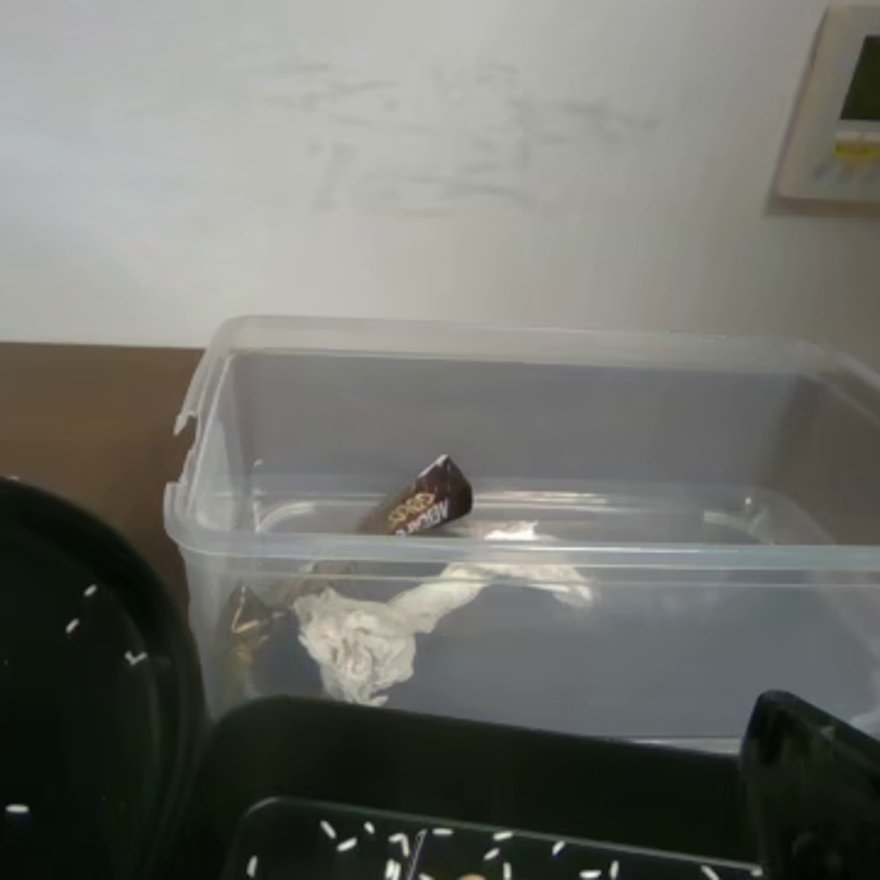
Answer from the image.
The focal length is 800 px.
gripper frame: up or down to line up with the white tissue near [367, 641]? down
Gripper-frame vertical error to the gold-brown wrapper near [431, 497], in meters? 0.120 meters down
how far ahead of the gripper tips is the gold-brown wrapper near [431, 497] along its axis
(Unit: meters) 0.275 meters
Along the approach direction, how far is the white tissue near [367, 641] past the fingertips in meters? 0.144 meters
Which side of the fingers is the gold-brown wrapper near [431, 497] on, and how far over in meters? 0.034 meters to the right
